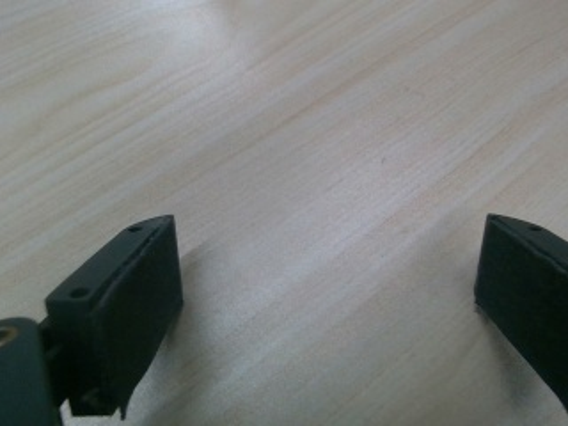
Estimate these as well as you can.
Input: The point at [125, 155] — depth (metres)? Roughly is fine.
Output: roughly 0.12 m
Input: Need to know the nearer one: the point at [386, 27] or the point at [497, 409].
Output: the point at [497, 409]
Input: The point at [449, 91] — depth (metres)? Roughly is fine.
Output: roughly 0.13 m
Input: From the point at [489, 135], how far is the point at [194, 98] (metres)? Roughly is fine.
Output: roughly 0.10 m
